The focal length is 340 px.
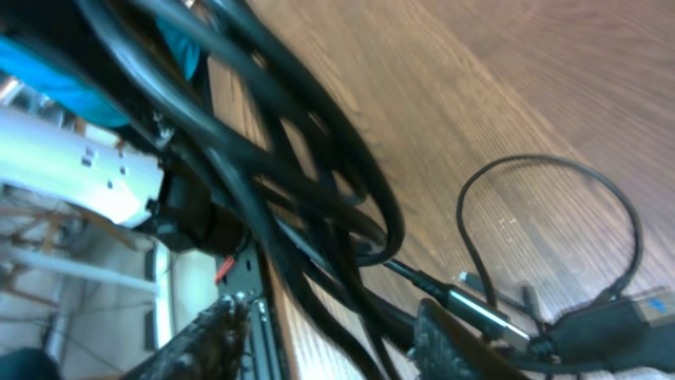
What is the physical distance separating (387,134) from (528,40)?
203 millimetres

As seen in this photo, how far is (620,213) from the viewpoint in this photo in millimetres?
292

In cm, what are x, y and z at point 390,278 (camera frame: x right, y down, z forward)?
(6.0, 9.7, 36.8)

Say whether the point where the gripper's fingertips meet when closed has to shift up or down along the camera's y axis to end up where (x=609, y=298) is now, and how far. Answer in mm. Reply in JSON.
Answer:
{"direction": "down", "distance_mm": 53}

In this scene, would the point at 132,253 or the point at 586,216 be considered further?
the point at 132,253

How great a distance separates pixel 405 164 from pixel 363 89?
160 mm

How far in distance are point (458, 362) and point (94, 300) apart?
2.286 meters

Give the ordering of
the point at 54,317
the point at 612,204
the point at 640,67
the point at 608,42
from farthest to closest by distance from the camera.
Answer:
the point at 54,317, the point at 608,42, the point at 640,67, the point at 612,204

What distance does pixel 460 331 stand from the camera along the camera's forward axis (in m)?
0.072

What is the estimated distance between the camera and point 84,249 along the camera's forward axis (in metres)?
2.194

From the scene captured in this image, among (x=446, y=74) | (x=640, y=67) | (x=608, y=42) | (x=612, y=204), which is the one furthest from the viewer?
(x=446, y=74)

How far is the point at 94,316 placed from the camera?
1771mm

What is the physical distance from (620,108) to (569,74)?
6.5 cm

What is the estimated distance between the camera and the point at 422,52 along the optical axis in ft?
1.621

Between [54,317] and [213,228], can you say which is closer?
[213,228]

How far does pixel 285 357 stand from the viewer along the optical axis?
1.270 ft

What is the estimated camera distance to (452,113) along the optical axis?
0.422 meters

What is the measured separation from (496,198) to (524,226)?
0.128 ft

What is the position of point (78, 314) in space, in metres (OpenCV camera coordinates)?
(-1.399, 0.687, 1.851)

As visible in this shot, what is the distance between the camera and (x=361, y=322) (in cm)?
36.3

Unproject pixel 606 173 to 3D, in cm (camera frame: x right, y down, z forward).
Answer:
(25.0, -1.3, 31.1)

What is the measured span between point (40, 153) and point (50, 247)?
252.0 centimetres

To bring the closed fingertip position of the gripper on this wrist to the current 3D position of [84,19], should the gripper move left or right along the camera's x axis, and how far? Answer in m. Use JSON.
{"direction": "left", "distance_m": 0.062}

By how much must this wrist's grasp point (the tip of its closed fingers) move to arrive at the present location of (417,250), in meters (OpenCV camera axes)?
(0.089, 0.032, 0.273)

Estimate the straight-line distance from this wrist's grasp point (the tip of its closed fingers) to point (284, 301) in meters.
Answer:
0.348

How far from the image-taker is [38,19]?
0.268 ft
